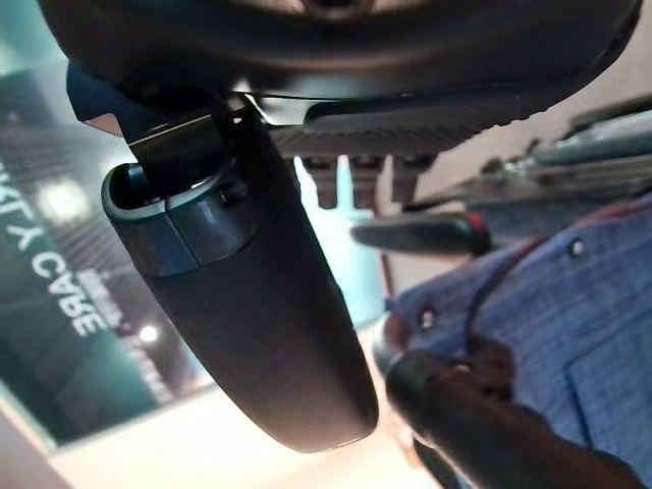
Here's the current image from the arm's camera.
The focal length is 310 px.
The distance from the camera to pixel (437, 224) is 0.357 meters.
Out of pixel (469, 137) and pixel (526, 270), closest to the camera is pixel (469, 137).
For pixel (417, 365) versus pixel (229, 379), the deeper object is pixel (417, 365).
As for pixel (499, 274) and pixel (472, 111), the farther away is pixel (499, 274).
